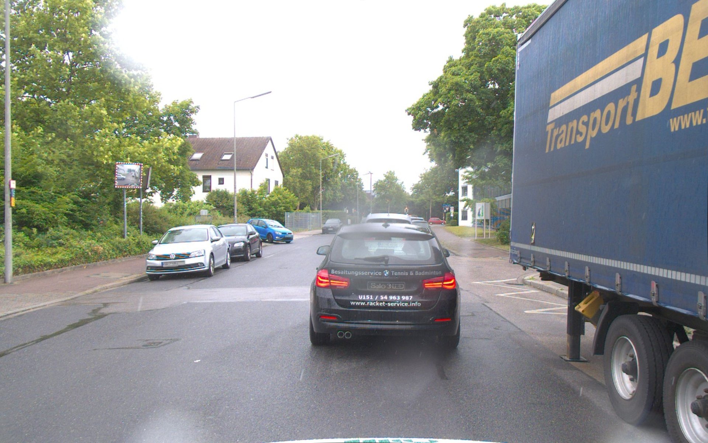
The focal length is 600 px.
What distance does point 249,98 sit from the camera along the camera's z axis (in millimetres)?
37403

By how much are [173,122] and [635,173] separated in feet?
103

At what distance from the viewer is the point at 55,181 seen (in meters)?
20.4

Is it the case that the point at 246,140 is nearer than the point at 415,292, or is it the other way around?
the point at 415,292

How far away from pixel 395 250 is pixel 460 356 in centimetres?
136

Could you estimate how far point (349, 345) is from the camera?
613 cm

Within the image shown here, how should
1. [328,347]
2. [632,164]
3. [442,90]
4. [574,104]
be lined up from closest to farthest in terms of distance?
[632,164] < [574,104] < [328,347] < [442,90]

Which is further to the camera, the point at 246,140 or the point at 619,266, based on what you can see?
the point at 246,140

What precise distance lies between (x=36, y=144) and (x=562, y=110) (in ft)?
64.5

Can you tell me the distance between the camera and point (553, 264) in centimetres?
626

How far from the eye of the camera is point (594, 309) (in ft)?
19.4

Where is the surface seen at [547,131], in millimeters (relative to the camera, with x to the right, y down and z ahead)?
(2052, -903, 6520)

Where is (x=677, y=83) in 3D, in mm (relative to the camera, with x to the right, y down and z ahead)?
(2089, -839, 3910)

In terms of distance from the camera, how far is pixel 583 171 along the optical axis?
550 centimetres

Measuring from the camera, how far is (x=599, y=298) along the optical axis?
19.5 ft

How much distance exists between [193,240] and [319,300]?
13.8m

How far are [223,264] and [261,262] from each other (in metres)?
2.73

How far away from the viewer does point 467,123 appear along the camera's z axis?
34283 mm

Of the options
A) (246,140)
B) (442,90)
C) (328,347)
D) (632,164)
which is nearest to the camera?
(632,164)

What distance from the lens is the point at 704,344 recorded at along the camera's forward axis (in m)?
3.63

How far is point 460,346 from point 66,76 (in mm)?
20828

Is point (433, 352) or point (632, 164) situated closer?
point (632, 164)

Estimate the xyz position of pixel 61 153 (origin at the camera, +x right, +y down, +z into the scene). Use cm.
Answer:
(-1114, -230, 2227)
